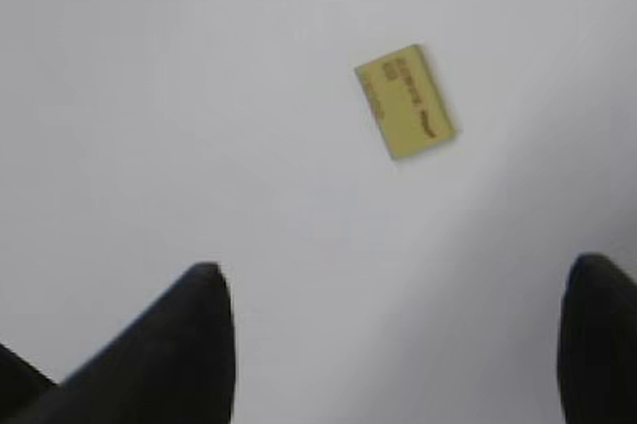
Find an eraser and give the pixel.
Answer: (403, 101)
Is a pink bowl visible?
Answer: nope
